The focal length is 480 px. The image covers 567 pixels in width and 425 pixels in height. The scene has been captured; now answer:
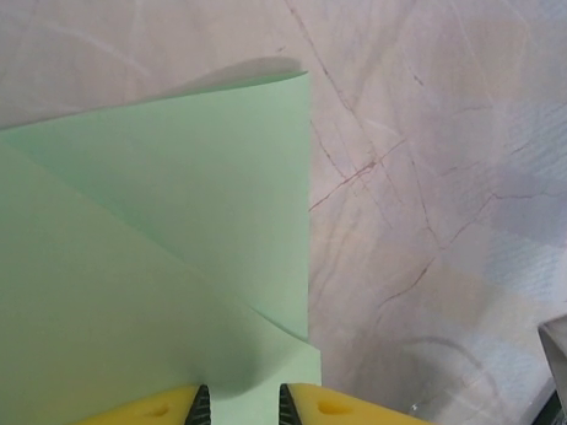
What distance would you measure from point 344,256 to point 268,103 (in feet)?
0.154

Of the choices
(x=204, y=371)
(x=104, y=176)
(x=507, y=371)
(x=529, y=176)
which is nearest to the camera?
(x=104, y=176)

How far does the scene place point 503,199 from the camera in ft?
0.613

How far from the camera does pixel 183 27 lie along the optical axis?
67mm

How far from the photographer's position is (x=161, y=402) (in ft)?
0.255

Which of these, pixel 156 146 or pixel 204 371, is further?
pixel 204 371

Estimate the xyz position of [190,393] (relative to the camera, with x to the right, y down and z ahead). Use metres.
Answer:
(-0.016, 0.031, 0.081)

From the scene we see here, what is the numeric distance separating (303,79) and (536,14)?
10.9cm

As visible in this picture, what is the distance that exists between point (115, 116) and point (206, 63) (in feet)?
0.055

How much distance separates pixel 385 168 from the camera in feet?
0.387

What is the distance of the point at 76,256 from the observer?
0.064 m

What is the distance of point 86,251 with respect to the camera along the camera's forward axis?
6.5cm

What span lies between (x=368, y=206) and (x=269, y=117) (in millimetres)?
43

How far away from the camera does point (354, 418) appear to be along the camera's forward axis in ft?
0.242

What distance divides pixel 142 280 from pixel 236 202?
21 mm

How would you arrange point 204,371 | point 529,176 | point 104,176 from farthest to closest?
1. point 529,176
2. point 204,371
3. point 104,176

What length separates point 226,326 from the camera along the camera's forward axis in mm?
91

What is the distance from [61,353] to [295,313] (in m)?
0.054

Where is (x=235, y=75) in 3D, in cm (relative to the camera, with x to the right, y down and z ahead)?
(-0.8, -2.2, 7.6)

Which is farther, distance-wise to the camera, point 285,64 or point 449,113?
point 449,113

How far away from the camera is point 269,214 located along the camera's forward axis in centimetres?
9.2

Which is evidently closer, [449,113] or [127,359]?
[127,359]

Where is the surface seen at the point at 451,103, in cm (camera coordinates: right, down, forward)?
(4.4, -2.9, 13.3)
